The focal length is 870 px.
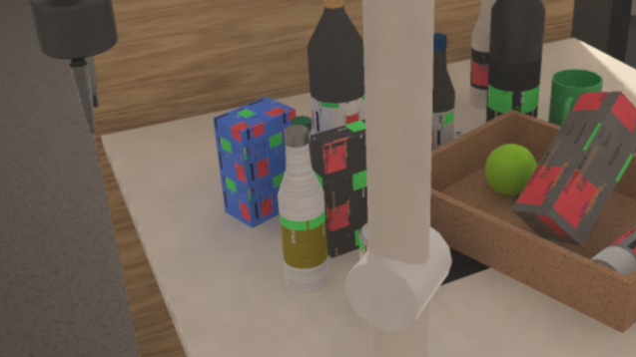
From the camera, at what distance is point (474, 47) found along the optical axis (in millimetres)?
1599

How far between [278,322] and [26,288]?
1.694 meters

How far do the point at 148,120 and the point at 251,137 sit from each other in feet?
1.596

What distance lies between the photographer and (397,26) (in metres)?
0.728

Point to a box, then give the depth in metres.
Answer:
(342, 183), 1.195 metres

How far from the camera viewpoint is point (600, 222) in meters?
1.279

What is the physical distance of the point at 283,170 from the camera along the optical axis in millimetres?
1327

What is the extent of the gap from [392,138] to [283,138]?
1.760ft

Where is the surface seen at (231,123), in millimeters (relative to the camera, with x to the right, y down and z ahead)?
(-126, -80, 1270)

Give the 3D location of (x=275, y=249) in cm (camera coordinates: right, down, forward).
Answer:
(-6.3, 10.4, 127.1)

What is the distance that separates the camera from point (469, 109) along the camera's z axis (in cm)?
164.8

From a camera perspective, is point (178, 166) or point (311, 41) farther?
point (178, 166)

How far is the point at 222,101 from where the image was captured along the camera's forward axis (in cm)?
172.5

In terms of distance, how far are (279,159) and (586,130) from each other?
44.6cm

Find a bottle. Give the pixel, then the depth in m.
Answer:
[515, 46], 1.415 m

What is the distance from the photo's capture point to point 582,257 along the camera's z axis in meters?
1.083

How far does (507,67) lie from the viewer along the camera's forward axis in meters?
1.437

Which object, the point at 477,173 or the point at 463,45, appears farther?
the point at 463,45
